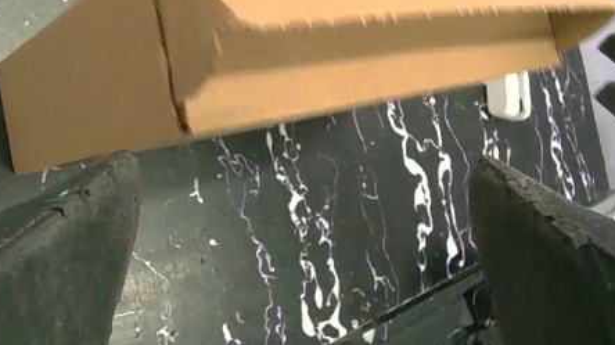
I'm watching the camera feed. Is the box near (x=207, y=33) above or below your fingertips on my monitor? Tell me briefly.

The box near (x=207, y=33) appears above the fingertips in the photo.

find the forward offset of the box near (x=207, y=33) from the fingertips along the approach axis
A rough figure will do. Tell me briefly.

Approximately 4 cm.

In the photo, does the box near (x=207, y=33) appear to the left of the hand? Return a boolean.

true

